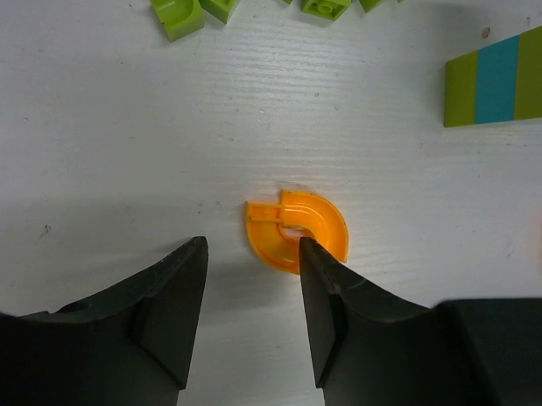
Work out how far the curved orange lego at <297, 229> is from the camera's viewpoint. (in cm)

The camera is 16cm from the curved orange lego at <297, 229>.

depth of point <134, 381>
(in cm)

Point <134, 381> sits about 7cm away.

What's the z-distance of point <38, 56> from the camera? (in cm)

It's about 13cm away.

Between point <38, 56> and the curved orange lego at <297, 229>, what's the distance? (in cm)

13cm

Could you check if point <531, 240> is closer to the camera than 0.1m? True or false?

False

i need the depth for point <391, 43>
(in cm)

It's about 16cm away.

